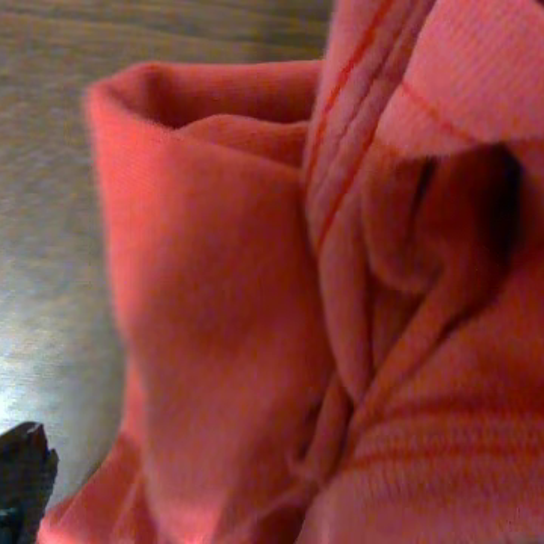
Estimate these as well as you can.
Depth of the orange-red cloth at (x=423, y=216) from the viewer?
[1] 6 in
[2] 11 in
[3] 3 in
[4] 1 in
3

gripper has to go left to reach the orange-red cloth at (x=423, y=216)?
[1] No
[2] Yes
1

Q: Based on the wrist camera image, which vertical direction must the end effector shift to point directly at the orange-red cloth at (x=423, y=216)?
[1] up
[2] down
1

